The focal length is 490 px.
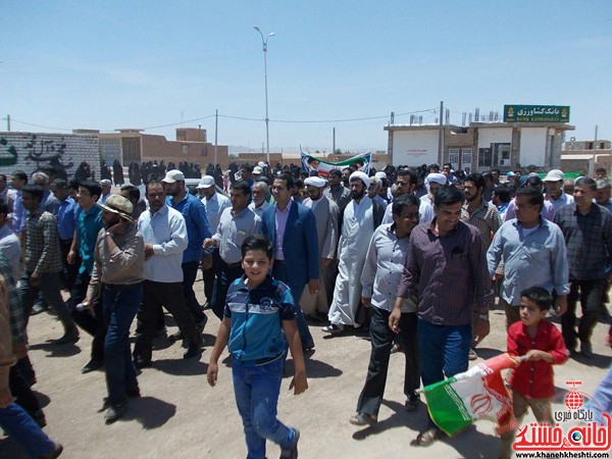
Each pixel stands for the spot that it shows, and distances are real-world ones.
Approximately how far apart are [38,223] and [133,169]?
27028 millimetres

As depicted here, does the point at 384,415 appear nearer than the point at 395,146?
Yes

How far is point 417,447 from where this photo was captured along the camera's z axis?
11.2 ft

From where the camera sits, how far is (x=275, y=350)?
302 cm

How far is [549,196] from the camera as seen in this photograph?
699 centimetres

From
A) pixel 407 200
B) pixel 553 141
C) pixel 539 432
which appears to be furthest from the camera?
pixel 553 141

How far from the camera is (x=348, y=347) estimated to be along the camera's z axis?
532cm

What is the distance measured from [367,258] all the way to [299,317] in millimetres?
1304

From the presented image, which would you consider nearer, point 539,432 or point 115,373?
point 539,432

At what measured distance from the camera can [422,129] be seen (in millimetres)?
41781

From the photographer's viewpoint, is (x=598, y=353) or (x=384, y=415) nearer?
(x=384, y=415)

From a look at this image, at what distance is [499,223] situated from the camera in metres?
5.32

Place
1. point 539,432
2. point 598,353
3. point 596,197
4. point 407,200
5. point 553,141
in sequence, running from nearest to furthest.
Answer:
point 539,432 → point 407,200 → point 598,353 → point 596,197 → point 553,141

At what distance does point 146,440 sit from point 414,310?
226 cm

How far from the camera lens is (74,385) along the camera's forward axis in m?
4.75

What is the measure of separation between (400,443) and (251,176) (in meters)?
8.14

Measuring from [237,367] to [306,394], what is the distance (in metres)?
1.41

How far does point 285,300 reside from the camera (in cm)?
302

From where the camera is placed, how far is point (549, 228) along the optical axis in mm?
3922

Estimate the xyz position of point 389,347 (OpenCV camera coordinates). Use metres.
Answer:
(0.62, 0.88, 3.67)

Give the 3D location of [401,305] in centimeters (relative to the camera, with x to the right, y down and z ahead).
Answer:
(68, 54, 349)

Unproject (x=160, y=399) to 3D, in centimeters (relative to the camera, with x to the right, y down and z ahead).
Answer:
(-129, 151, 437)

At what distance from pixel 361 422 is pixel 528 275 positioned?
1774 mm
